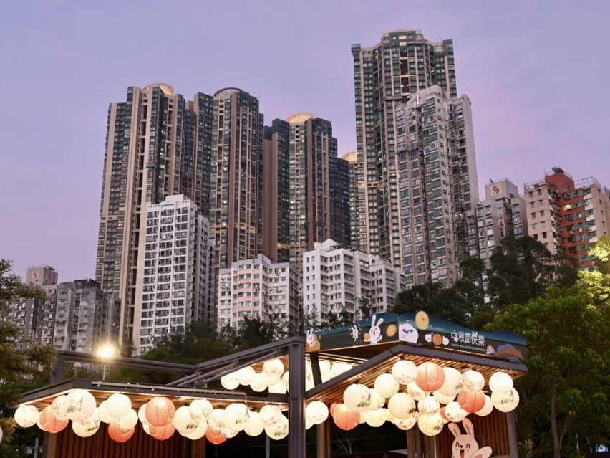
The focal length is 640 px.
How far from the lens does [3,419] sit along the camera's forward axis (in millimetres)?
10710

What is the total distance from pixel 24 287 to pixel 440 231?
63912 mm

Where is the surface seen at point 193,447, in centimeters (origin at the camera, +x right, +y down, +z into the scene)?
(-201, 393, 1152)

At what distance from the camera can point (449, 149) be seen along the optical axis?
7722 cm

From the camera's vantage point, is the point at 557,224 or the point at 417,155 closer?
the point at 557,224

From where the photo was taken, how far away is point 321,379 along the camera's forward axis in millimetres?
10304

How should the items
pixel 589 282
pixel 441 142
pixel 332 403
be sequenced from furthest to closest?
pixel 441 142, pixel 589 282, pixel 332 403

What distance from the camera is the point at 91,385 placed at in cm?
842

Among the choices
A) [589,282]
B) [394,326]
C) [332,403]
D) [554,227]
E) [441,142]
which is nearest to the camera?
[394,326]

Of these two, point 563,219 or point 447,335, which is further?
point 563,219

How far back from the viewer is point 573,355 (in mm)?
14138

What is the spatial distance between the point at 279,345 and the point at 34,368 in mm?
5009

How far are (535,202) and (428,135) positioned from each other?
1696 cm

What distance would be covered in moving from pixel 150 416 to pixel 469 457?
18.7ft

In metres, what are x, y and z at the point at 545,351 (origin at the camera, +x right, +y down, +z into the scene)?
(5.59, 2.84, 14.99)

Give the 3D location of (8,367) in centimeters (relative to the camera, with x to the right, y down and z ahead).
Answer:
(-518, 241, 1111)

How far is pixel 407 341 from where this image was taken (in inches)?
359

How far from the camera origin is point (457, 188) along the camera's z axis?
76.2 meters

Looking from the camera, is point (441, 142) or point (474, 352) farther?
point (441, 142)

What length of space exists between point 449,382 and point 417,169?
69.3m

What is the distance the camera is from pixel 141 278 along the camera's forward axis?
239 feet

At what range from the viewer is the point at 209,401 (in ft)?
30.8

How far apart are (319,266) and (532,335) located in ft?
187
